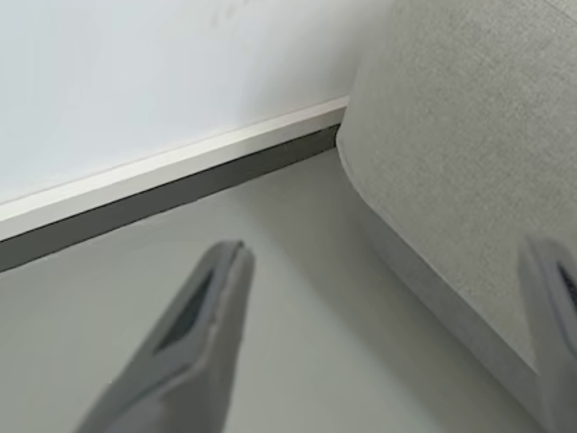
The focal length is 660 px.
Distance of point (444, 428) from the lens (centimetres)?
55.5
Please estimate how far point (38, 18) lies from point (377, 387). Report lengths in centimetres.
38.9
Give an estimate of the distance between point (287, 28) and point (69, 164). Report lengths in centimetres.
22.2
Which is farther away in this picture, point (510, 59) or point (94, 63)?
point (94, 63)
